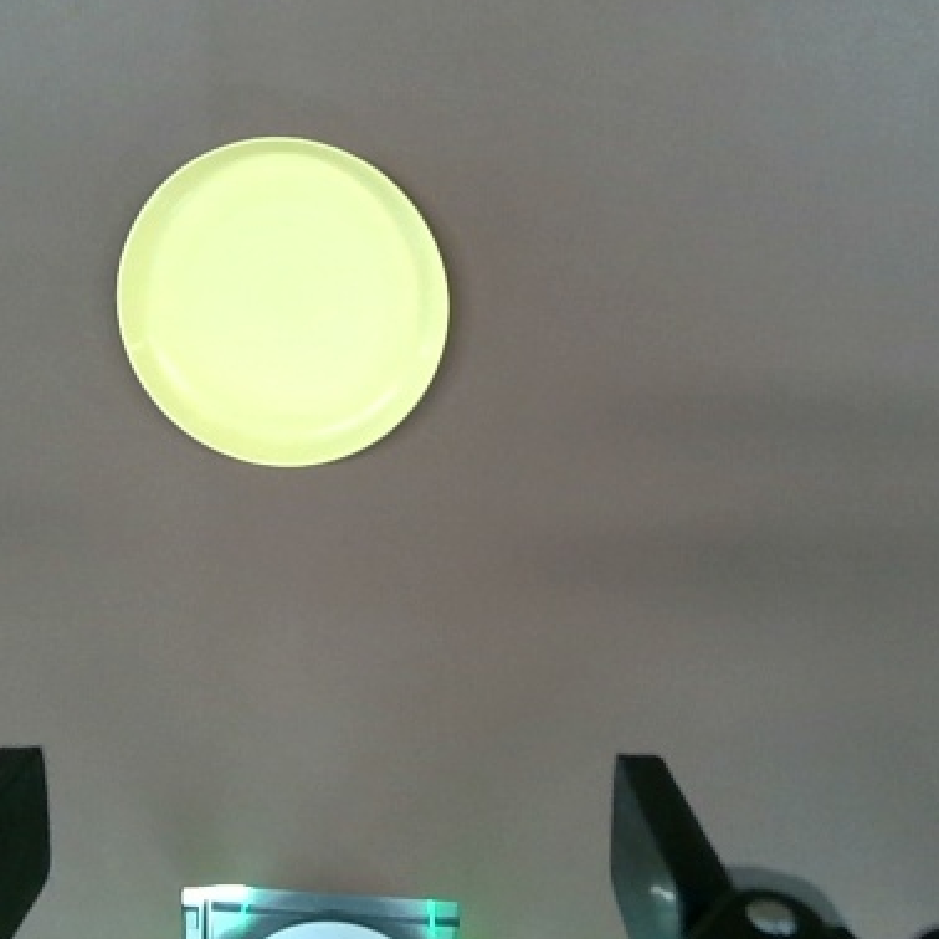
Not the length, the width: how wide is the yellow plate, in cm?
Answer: 18.6
